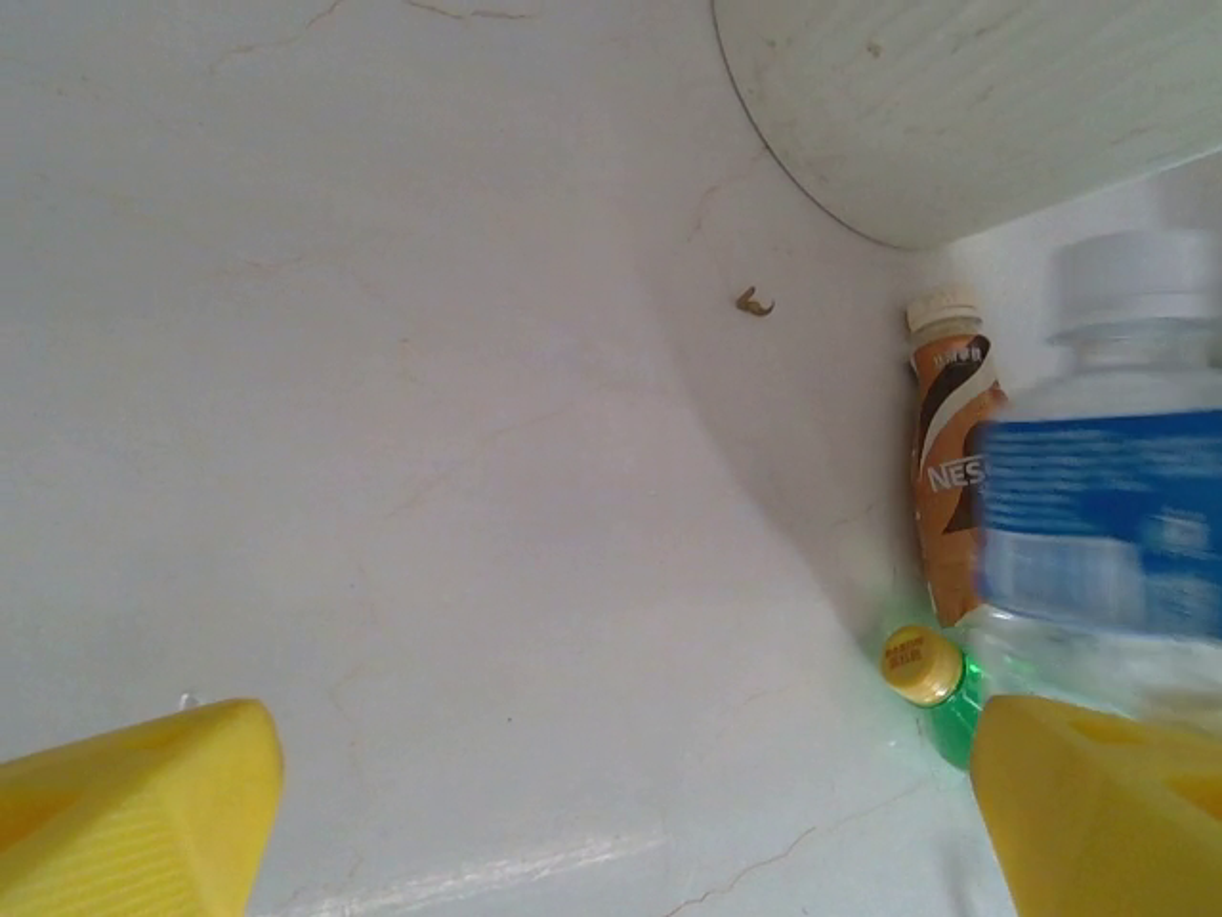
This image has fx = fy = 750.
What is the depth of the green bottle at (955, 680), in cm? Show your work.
Actual size ≈ 3.0 cm
Edge pixels: (920, 707), (977, 665)
Size in the image = √((977 − 920)² + (707 − 665)²) = 71 px
Depth = focal length × actual size / size in the image = 750 × 3.0 / 71 = 31.7 cm
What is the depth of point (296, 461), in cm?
23.9
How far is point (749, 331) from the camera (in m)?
0.336
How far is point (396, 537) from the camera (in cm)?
25.2
